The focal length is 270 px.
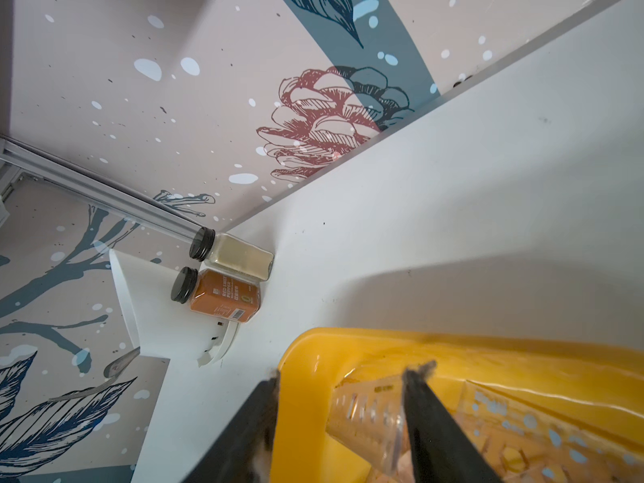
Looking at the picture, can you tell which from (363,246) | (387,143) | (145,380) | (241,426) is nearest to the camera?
(241,426)

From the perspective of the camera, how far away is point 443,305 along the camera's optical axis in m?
0.20

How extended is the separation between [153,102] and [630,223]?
1.750ft

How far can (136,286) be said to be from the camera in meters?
0.34

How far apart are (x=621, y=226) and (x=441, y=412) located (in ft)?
0.54

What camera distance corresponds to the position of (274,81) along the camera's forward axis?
353mm

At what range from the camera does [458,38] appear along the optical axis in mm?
273

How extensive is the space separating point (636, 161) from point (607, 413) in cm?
13.7

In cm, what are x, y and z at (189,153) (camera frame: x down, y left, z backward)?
(-14.5, 23.0, -49.0)

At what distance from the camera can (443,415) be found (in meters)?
0.07

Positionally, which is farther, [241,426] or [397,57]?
[397,57]

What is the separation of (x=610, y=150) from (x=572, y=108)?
0.145 feet

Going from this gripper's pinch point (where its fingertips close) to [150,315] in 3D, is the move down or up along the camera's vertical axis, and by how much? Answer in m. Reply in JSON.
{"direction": "down", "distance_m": 0.034}

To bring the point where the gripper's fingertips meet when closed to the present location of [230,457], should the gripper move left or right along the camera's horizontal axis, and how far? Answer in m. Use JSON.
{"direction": "left", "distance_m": 0.027}

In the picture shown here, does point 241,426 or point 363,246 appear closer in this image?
point 241,426

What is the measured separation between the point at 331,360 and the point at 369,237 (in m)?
0.12

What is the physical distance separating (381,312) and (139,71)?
16.69 inches

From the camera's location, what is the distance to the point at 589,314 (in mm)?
143

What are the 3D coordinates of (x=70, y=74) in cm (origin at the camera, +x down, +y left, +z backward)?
(-21.5, 34.6, -39.4)

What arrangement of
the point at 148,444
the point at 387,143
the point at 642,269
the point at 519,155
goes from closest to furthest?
1. the point at 642,269
2. the point at 519,155
3. the point at 387,143
4. the point at 148,444

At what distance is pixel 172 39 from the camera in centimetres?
33.3

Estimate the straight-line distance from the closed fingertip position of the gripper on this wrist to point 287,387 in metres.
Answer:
0.14

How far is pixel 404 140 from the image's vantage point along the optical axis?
30.6 cm

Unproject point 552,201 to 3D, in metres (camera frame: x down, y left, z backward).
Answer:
(-0.025, -0.158, -0.176)

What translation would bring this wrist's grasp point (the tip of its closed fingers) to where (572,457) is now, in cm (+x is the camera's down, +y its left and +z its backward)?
(4.4, -11.1, -2.5)

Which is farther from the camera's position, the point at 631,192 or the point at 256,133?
the point at 256,133

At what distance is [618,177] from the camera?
15.5 centimetres
